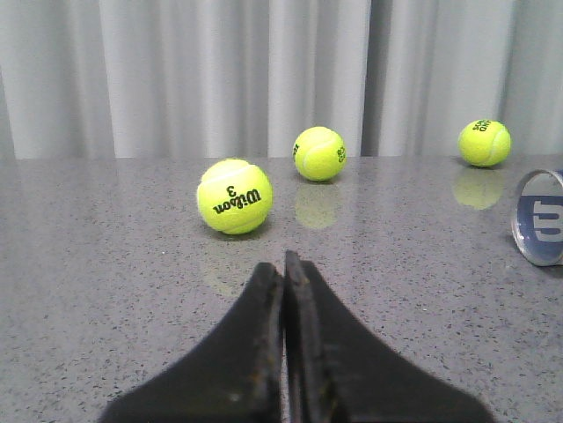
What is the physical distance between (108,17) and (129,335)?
480 millimetres

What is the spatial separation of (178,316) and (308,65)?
468 mm

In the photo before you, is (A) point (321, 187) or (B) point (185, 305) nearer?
(B) point (185, 305)

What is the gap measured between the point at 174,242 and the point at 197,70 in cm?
33.2

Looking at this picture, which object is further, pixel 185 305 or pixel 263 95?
pixel 263 95

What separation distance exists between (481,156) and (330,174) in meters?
0.220

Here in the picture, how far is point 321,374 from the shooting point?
70 millimetres

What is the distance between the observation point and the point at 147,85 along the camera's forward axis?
639 mm

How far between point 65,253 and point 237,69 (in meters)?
0.380

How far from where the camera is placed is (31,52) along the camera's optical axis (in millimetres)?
604

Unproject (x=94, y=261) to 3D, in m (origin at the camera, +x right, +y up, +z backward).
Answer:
(-0.151, -0.056, -0.349)

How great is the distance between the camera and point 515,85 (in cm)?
67.3

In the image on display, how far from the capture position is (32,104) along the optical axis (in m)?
0.624

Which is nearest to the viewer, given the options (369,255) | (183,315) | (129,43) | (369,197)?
(183,315)

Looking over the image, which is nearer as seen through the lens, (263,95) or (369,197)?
(369,197)

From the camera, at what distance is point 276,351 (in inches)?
3.34

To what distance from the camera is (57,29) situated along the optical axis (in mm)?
610

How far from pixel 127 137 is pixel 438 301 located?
0.513 m

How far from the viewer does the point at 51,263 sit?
13.62 inches

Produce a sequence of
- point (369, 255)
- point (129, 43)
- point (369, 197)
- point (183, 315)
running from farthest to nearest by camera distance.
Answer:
point (129, 43) → point (369, 197) → point (369, 255) → point (183, 315)

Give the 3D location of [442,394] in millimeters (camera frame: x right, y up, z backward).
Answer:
(23, -28, -61)

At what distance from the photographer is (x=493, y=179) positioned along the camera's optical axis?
559mm

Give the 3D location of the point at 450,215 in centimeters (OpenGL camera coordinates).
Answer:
(17.2, -2.4, -44.3)
